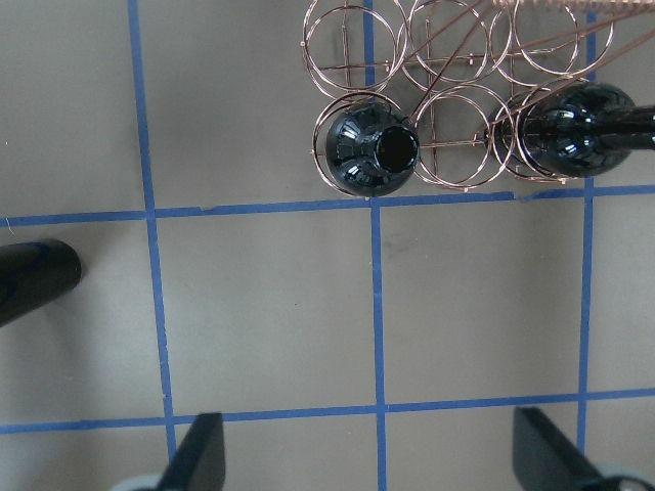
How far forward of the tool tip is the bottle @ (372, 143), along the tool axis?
11.6 centimetres
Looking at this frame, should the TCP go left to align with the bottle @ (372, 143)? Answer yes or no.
No
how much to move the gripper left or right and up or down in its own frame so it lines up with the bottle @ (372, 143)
Right: 1.1 centimetres / up: 10.6 centimetres
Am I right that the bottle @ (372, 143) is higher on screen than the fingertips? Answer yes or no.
Yes
